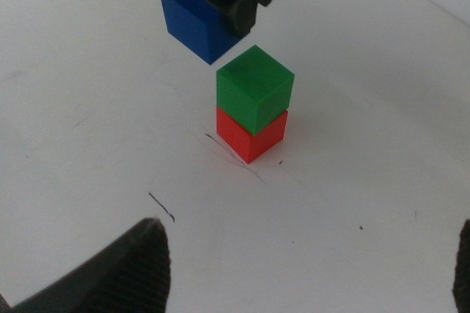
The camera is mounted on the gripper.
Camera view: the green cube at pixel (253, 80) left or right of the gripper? I'm going with left.
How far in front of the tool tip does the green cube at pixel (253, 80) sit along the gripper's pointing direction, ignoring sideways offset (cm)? Roughly 30 centimeters ahead of the tips.
